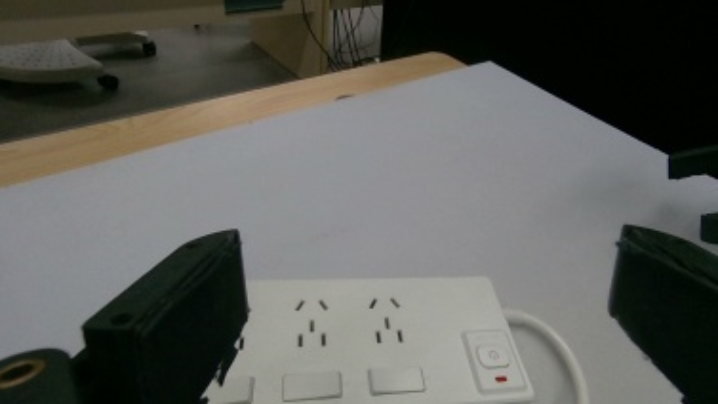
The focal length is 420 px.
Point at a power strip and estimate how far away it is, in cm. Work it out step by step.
Location: (374, 355)
Edges: (233, 364), (511, 337)
Size in the image = sqrt((511 - 233)^2 + (364 - 337)^2) = 279 px
Physical size: about 15.9 cm
Distance from the camera = focal length * physical size / size in the image = 420 * 15.9 / 279 = 23.9 cm
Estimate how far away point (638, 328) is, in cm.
8.5
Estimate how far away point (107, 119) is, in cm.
144.4
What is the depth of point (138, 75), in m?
1.692
